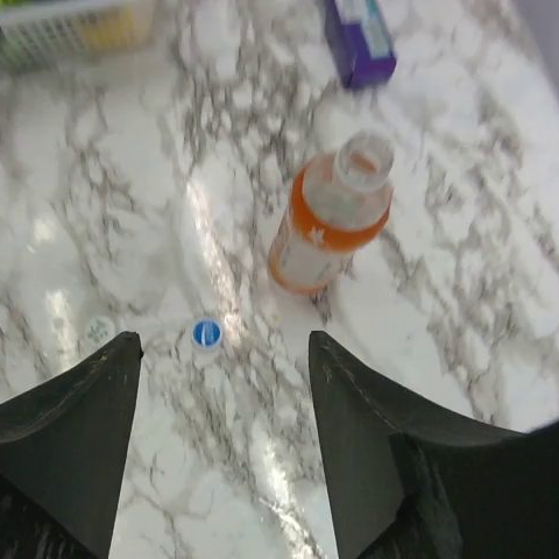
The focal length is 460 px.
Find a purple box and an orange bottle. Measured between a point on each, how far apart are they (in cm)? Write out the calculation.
Purple box: pixel (359, 37), depth ≈ 46.8 cm
Orange bottle: pixel (340, 192), depth ≈ 26.1 cm
Gap across the image ≈ 21.1 cm
Depth gap = 46.8 - 26.1 = 20.7 cm
Distance = √(gap across the image² + depth gap²) = √(21.1² + 20.7²) = 29.6 cm
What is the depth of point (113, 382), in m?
0.117
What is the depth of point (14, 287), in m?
0.433
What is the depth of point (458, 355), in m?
0.436
